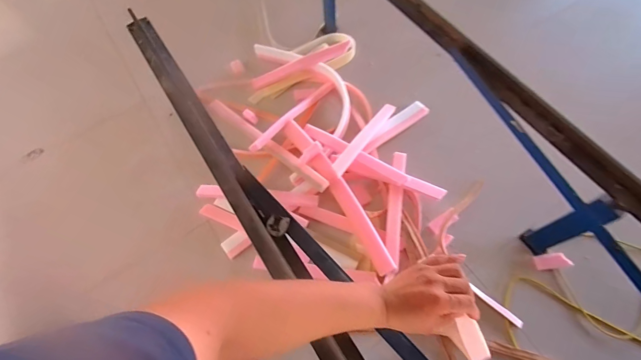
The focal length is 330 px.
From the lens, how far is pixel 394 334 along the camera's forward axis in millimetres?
790

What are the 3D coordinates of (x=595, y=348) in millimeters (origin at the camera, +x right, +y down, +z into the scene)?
(983, 602, 1193)

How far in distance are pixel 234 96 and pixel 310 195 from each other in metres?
0.681

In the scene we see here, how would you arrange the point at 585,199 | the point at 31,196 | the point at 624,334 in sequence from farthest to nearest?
1. the point at 31,196
2. the point at 624,334
3. the point at 585,199

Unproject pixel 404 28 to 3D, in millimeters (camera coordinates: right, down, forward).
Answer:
(403, -728, 1598)

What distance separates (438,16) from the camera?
1110 mm

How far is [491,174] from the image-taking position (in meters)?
1.325

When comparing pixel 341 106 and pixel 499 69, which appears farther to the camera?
pixel 341 106

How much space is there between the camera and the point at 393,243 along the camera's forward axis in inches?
51.73

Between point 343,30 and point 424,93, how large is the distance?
0.551m

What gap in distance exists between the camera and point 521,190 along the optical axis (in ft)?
4.188

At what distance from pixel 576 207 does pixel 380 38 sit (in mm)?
1159

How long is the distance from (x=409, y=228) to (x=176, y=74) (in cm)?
102.7

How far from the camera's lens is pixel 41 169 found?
1.569 m

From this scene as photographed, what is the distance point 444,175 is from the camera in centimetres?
149.6

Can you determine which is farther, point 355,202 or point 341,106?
point 341,106

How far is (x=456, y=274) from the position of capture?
46.0 centimetres

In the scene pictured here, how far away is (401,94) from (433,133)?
281mm

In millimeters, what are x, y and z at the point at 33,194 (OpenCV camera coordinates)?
(-1317, 67, 1530)

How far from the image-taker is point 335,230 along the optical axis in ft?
4.565

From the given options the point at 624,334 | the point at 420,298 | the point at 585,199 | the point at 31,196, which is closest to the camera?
the point at 420,298

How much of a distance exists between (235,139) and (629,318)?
1755 mm
